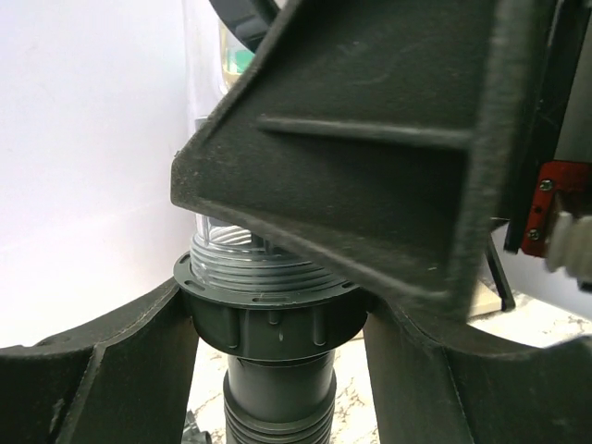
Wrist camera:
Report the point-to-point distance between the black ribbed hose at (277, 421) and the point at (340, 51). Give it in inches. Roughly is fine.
5
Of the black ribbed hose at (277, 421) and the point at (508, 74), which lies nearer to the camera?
point at (508, 74)
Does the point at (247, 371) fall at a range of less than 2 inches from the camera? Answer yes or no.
No.
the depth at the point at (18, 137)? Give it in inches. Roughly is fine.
20
